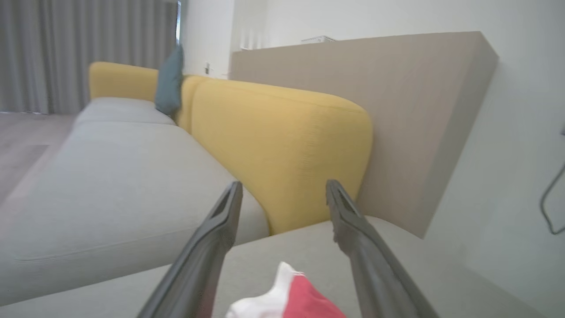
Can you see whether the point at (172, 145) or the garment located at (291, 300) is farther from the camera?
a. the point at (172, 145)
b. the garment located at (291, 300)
a.
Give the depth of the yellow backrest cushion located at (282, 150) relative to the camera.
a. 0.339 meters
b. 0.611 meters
b.
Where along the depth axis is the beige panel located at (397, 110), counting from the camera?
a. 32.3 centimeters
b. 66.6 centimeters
b.
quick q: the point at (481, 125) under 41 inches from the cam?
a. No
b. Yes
b.
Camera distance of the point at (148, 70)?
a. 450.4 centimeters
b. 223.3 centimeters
b.
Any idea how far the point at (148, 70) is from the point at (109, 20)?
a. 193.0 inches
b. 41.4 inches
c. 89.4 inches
b.
